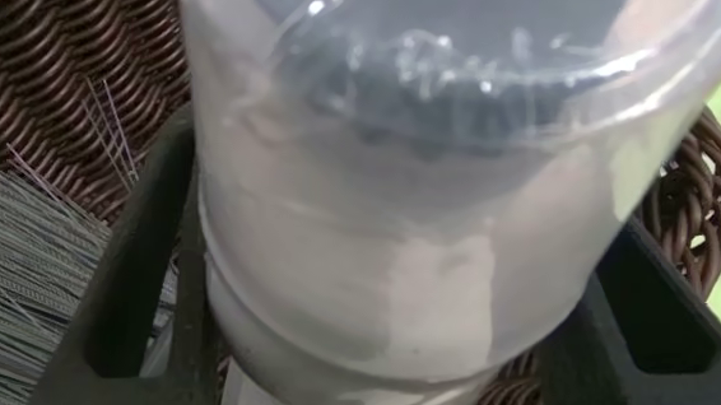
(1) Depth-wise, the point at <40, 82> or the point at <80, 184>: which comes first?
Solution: the point at <40, 82>
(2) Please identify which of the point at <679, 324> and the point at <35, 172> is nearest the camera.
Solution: the point at <679, 324>
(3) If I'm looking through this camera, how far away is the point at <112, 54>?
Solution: 26.4 cm
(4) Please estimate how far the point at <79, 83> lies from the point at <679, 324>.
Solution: 21.1 cm
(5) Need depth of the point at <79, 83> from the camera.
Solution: 26.1 cm
